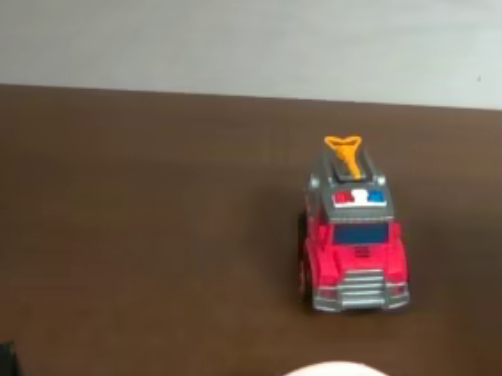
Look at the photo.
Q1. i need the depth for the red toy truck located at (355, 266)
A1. Estimated at 33 centimeters.

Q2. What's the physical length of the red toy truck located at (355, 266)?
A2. That's around 11 centimeters.

